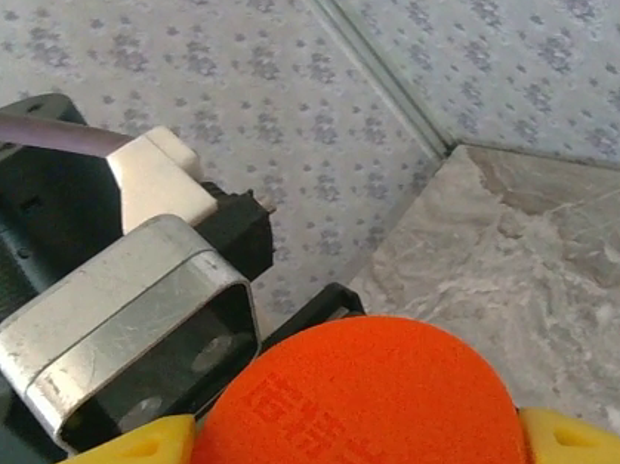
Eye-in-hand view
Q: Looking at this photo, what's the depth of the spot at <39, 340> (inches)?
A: Close to 3.9 inches.
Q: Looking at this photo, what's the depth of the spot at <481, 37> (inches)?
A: Close to 25.1 inches.
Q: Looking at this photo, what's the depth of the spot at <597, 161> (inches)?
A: Close to 26.7 inches.
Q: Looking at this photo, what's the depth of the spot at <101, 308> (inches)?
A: Close to 4.0 inches.
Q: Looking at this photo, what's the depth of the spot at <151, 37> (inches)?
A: Close to 28.3 inches.
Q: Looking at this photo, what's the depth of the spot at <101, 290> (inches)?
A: Close to 4.1 inches.
